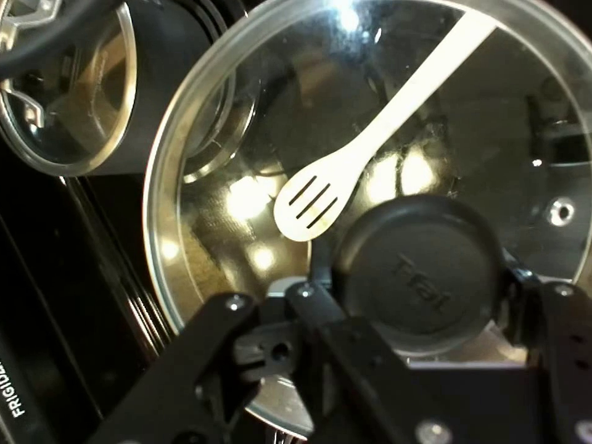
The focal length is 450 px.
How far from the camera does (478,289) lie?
0.450 feet

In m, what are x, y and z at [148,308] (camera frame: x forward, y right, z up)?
(0.557, -0.176, -0.104)

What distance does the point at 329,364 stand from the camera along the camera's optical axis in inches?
3.59

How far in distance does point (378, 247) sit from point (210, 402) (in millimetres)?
67

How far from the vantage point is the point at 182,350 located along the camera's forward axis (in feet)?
0.334

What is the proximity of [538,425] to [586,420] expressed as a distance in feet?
0.038

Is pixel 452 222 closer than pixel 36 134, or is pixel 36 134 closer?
pixel 452 222

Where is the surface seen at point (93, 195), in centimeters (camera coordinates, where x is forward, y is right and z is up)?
(56.7, -24.5, 3.2)

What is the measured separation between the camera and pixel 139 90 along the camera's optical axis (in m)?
0.338

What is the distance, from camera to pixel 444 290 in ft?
0.454

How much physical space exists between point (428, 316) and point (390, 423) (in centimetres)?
7.4

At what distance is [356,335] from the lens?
0.096m

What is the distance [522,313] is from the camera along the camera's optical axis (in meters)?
0.138

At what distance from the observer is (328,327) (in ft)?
0.331

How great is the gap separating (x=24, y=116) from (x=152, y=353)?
312 millimetres

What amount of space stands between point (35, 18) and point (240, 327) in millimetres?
336

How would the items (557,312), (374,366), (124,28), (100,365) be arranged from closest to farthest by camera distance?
(374,366)
(557,312)
(124,28)
(100,365)

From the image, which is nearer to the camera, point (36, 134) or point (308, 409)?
point (308, 409)

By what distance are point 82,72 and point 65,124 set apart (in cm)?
4.6

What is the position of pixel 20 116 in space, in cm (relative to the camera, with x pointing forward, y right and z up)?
(37.7, -21.9, 8.4)

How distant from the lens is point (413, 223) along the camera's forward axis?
0.137m

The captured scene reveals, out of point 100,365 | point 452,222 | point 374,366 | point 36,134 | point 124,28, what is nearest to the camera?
point 374,366

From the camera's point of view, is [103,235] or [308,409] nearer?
[308,409]
